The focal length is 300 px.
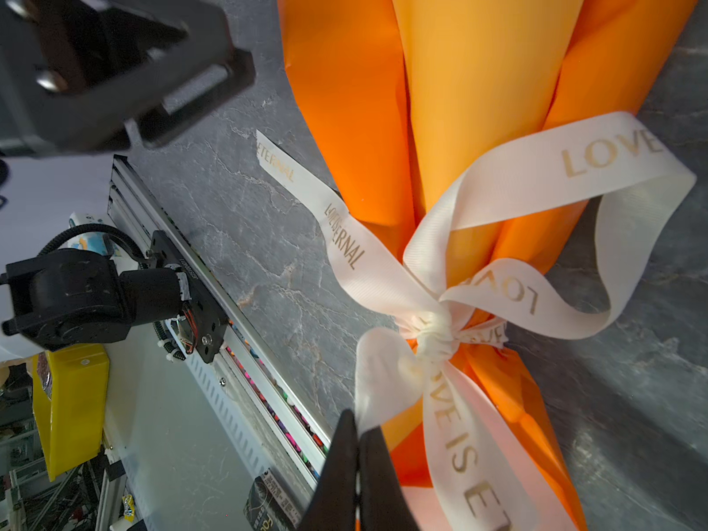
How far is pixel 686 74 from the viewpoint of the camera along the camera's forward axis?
4.73 inches

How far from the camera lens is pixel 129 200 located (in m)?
0.51

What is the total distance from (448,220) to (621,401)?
0.411 ft

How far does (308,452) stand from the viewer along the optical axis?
11.23 inches

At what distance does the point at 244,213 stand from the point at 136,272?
0.16 meters

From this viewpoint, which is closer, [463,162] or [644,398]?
[463,162]

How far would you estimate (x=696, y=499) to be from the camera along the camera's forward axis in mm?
131

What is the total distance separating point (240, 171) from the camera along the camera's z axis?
312mm

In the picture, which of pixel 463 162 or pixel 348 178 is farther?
pixel 348 178

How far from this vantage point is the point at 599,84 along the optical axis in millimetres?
98

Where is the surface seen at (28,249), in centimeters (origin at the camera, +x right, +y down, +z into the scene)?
(-59.2, -2.8, 54.5)

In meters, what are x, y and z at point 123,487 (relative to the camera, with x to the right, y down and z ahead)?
(-0.459, 0.413, 0.611)

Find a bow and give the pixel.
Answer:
(432, 330)

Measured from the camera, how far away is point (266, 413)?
0.32 meters

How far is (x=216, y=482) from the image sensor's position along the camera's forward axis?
391 mm

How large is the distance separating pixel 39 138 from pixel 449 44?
0.15 metres

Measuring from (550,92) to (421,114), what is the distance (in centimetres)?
4.7

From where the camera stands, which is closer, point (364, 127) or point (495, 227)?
point (495, 227)
